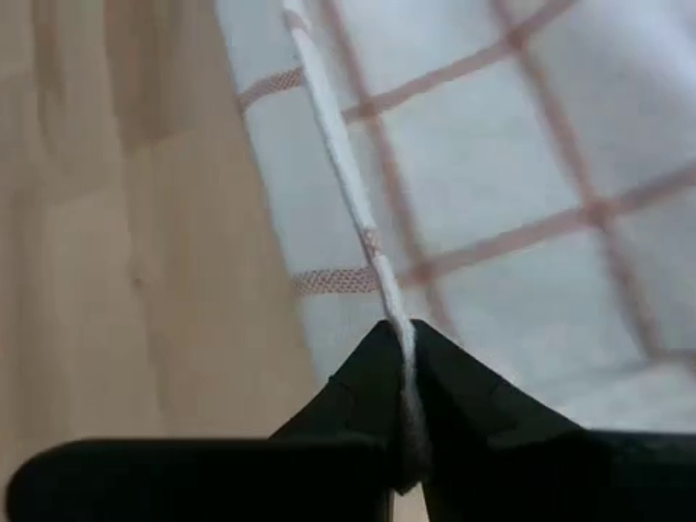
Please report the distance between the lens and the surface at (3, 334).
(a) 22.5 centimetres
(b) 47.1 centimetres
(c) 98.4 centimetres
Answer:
a
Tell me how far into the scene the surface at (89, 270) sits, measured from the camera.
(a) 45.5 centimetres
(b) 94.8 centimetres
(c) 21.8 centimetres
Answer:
c
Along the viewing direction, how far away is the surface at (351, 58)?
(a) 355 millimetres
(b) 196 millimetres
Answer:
b
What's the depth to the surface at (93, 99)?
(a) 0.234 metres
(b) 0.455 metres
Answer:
a
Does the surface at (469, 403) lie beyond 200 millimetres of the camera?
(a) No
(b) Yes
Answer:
a
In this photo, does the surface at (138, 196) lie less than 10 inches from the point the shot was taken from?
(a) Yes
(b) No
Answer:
a
